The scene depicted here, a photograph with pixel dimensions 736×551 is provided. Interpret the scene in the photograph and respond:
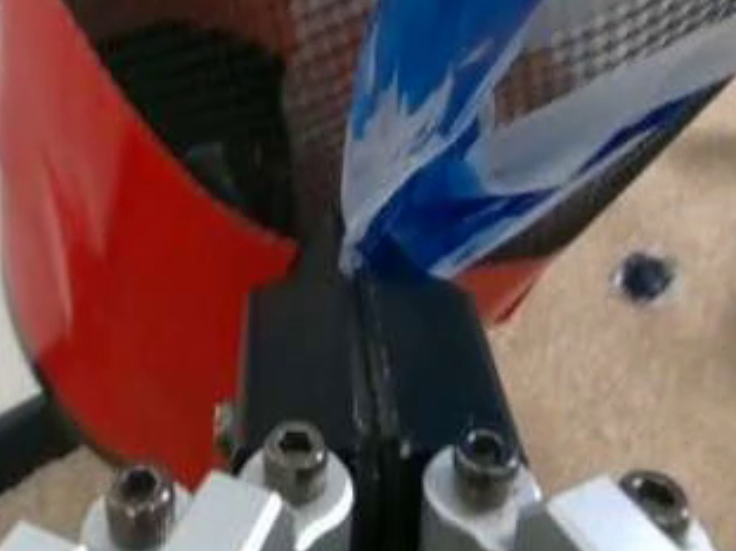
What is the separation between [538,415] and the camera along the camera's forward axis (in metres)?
0.595

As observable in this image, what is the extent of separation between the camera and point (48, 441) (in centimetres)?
53.0

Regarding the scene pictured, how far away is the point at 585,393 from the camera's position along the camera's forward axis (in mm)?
608

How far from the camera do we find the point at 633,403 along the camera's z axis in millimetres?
605

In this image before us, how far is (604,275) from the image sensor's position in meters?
0.693

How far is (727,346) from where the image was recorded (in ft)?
2.116

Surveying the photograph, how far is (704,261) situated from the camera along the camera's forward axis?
0.707 metres
